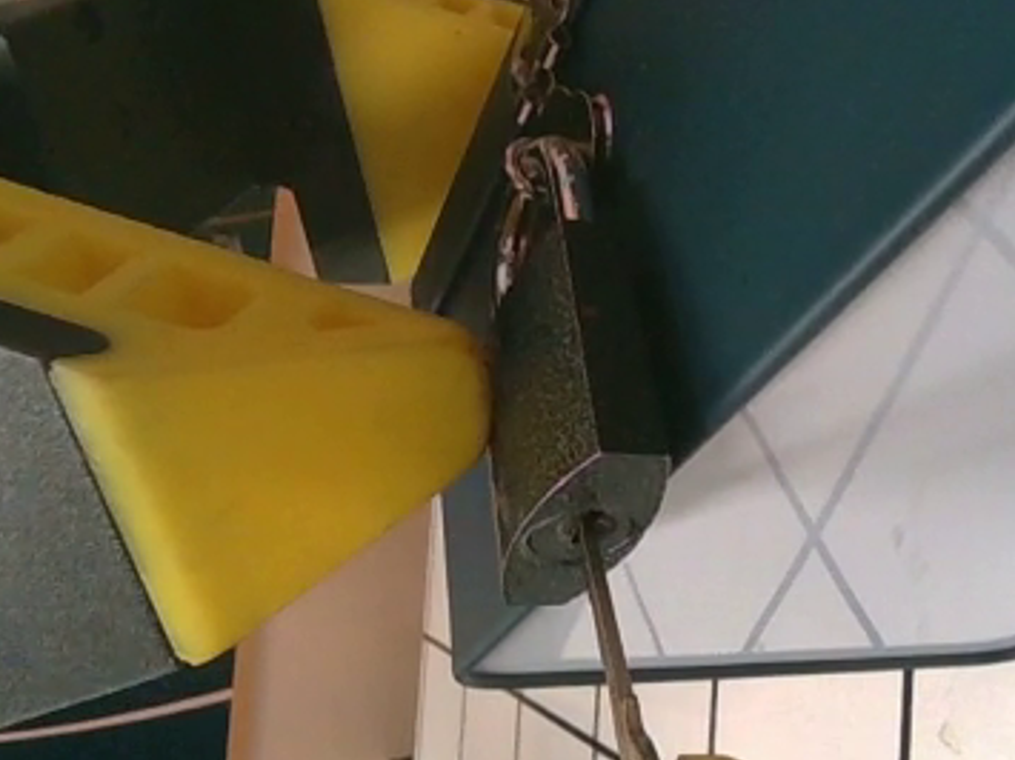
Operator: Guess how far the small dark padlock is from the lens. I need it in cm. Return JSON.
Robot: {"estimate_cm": 10.5}
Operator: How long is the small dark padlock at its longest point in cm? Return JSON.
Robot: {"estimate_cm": 4.6}
